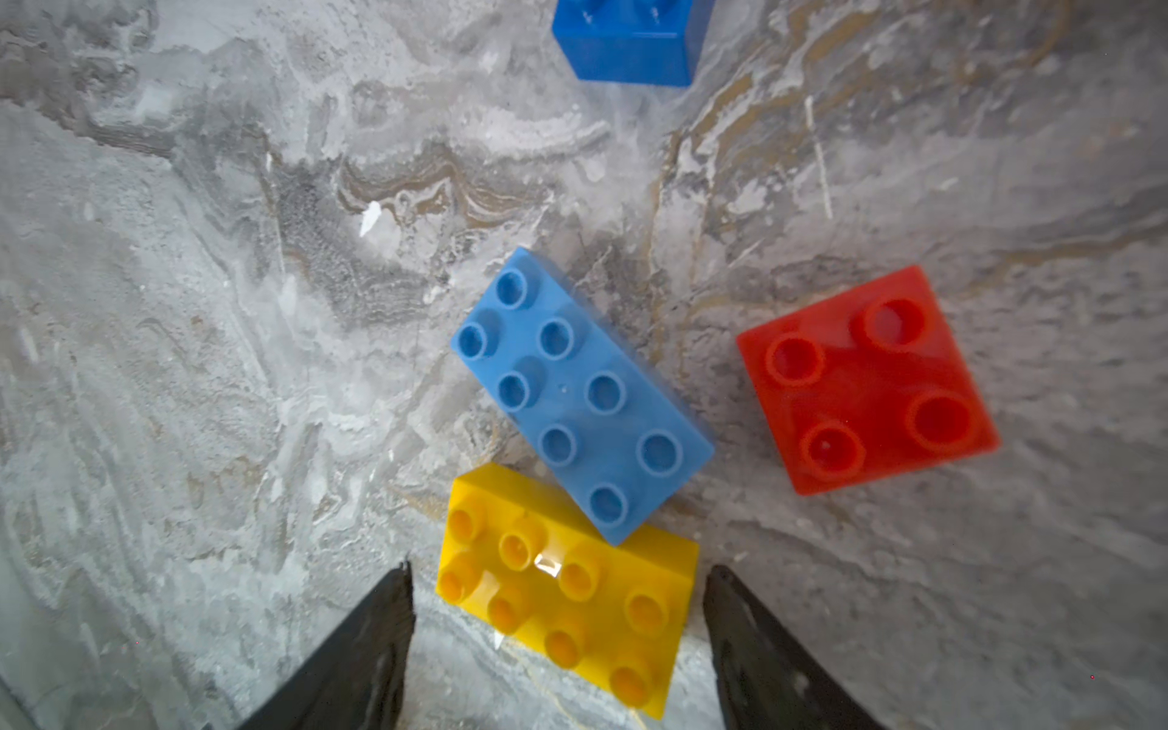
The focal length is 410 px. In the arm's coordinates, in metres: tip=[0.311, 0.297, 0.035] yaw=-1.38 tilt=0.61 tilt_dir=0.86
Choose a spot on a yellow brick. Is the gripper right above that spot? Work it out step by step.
Yellow brick: pixel (602, 619)
Going straight down, the gripper lands at: (563, 593)
Offset right in the picture: about 0.009 m
Offset up in the picture: about -0.005 m
Picture right, in the arm's axes = (cos(yaw), sin(yaw)) = (cos(-1.38), sin(-1.38)) = (0.190, -0.982)
Picture up, in the arm's axes = (-sin(yaw), cos(yaw)) = (0.982, 0.190)
Move = offset right * picture right + offset up * picture up = 0.009 * (0.190, -0.982) + (-0.005) * (0.982, 0.190) = (-0.003, -0.010) m
New position = tip + move = (0.311, 0.297) + (-0.003, -0.010) = (0.308, 0.287) m
Distance to move = sqrt((-0.003)^2 + (-0.010)^2) = 0.010 m
Lined up (within 0.02 m)? 0.010 < 0.02, so yes
